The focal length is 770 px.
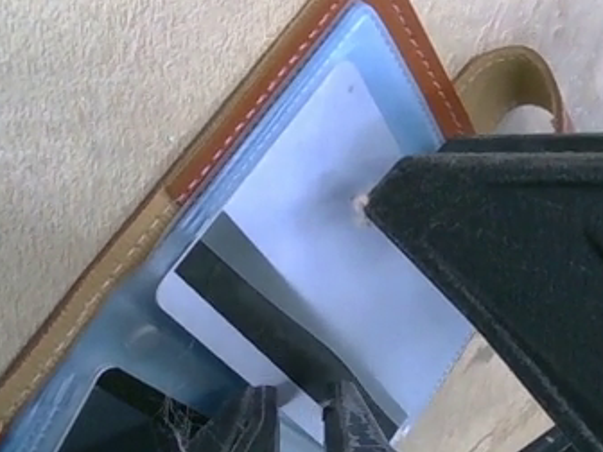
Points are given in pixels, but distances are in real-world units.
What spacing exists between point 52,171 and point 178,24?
0.029 meters

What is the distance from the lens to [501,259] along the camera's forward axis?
0.394ft

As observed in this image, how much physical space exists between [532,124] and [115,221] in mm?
116

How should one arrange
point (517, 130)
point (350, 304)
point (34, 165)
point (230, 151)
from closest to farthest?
1. point (34, 165)
2. point (230, 151)
3. point (350, 304)
4. point (517, 130)

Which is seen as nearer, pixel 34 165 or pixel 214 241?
pixel 34 165

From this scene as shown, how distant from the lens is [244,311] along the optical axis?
0.143 meters

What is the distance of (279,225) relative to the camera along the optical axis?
14.3 cm

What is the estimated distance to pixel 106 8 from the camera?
11.0 centimetres

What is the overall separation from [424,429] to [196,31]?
0.443 feet

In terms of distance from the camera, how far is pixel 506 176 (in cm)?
11.8

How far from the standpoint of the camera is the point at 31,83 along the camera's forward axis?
10.6 cm

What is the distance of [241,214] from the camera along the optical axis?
0.137m

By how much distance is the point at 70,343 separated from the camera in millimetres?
122

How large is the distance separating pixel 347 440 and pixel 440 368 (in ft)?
0.278

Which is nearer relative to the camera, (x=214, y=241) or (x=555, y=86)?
(x=214, y=241)

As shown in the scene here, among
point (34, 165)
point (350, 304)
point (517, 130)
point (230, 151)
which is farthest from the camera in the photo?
point (517, 130)

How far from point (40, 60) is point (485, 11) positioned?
0.100 m

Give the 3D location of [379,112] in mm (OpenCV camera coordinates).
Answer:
(15, -22, 151)

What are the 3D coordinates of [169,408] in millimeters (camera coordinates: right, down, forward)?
(-24, 33, 139)

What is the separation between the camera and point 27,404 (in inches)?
4.73

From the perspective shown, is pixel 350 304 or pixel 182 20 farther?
pixel 350 304

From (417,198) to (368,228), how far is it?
0.033m

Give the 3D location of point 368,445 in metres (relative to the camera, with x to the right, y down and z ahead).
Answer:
(0.009, 0.030, 0.104)
